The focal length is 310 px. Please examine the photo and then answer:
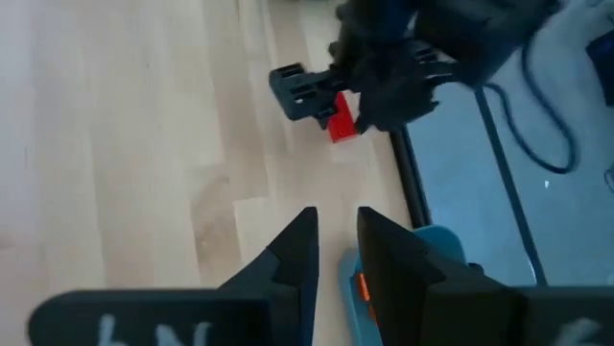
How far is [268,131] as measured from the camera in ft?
1.346

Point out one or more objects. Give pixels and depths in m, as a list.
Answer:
- grey-blue bin (442, 239): 0.380 m

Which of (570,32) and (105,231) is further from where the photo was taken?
(570,32)

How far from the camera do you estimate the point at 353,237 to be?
0.416m

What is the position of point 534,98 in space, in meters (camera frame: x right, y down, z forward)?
(1.331, -0.432, 1.775)

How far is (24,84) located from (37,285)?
0.214m

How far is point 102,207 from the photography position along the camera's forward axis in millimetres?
333

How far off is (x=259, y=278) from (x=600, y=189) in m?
2.440

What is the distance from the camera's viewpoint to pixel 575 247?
1.649 meters

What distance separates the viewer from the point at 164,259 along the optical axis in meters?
0.341

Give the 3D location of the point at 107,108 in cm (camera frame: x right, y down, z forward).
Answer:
(-22.5, -7.5, 35.5)

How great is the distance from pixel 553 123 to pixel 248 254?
209.6 cm

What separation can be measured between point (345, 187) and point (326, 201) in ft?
0.113

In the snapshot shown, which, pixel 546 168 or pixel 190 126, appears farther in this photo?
pixel 546 168

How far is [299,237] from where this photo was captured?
8.1cm

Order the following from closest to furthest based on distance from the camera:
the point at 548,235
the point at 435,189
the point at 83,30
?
the point at 83,30 < the point at 435,189 < the point at 548,235

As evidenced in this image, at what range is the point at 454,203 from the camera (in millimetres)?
1452

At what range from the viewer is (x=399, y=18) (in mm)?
235
